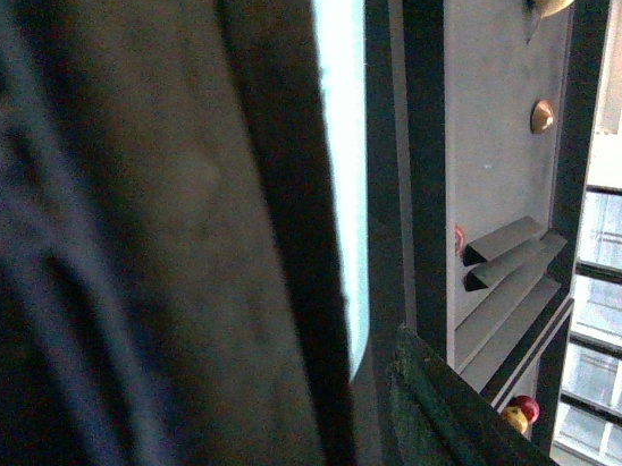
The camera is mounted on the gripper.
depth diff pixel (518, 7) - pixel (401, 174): 25cm
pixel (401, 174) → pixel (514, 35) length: 46cm
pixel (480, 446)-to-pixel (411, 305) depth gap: 59cm
